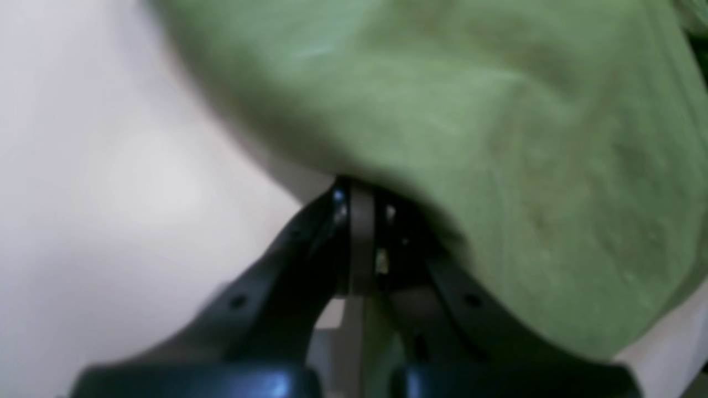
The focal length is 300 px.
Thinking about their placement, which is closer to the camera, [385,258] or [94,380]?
[94,380]

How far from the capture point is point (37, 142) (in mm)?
97

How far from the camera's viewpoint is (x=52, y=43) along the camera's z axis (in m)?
0.096

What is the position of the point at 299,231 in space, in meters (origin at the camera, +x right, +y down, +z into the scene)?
(-0.017, 0.008, 0.086)

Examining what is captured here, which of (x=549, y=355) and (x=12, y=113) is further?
(x=12, y=113)

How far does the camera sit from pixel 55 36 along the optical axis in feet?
0.315

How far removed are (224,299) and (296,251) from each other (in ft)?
0.067

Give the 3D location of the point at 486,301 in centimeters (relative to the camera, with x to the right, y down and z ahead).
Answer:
(2.7, 2.1, 6.5)

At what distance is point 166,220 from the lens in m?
0.105

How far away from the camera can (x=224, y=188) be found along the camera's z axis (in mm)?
109

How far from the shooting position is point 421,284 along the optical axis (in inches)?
2.96

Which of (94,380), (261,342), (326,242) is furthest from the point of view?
(326,242)

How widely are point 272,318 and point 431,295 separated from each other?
0.036 meters

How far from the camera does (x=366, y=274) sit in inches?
3.83

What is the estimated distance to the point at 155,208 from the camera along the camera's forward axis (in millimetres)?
105

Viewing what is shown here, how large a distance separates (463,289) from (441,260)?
0.011 m

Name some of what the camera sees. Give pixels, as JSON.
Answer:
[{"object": "t-shirt", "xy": [469, 138]}]

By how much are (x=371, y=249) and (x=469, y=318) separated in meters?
0.041
